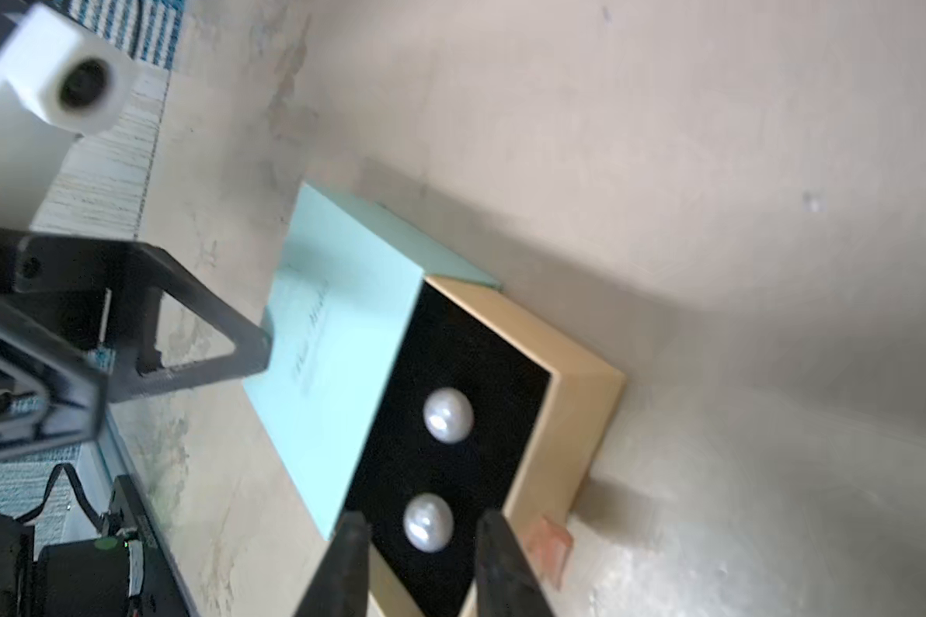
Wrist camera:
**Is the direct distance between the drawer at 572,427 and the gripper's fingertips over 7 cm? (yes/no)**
No

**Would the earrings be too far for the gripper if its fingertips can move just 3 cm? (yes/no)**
Yes

